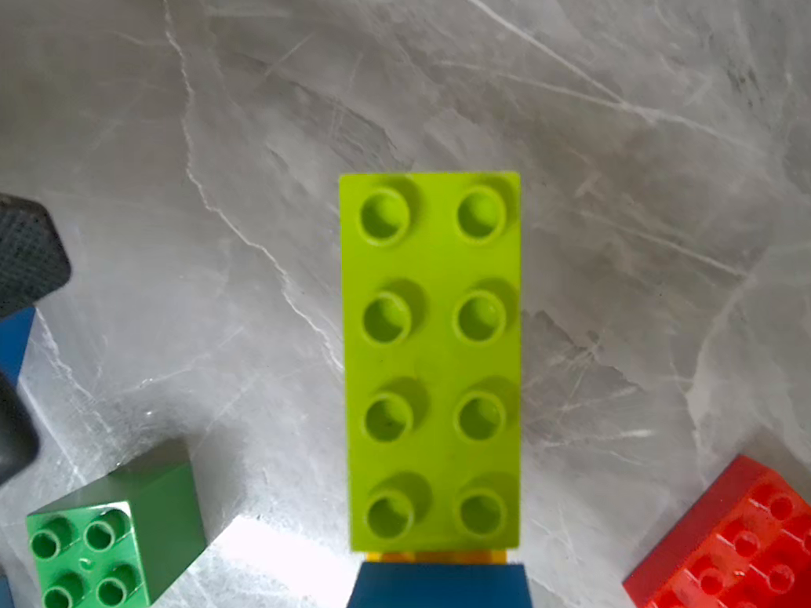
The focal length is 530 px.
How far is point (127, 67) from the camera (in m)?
0.180
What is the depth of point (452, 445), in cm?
9.4
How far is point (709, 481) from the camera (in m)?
0.194
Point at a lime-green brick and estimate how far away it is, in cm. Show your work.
Pixel: (429, 228)
Edges: (345, 364), (520, 360)
Span in pixels = sqrt((520 - 345)^2 + (364 - 360)^2) = 175 px
Real span ≈ 3.1 cm
Distance = focal length * real span / span in pixels = 530 * 3.1 / 175 = 9.4 cm
